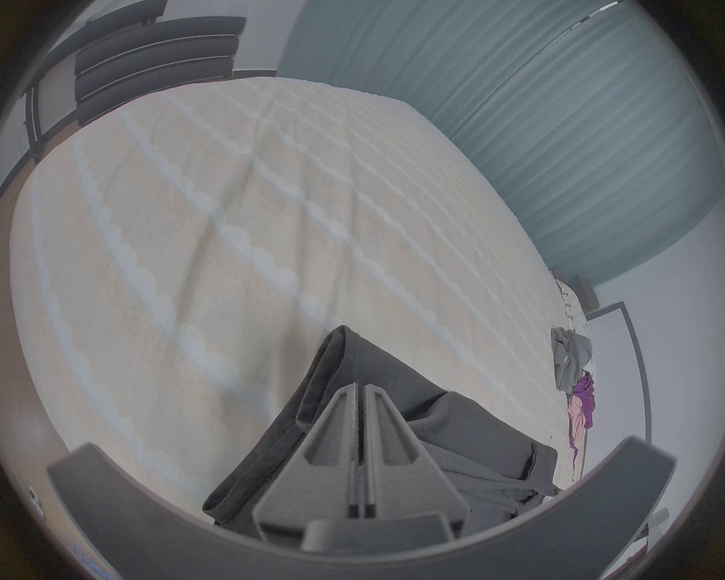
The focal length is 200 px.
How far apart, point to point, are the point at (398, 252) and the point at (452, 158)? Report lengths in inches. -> Around 27in, point to point.
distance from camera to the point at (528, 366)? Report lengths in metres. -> The camera is 0.31m from the point at (528, 366).
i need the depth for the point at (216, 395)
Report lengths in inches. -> Maybe 4in.
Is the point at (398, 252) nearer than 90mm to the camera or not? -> No.
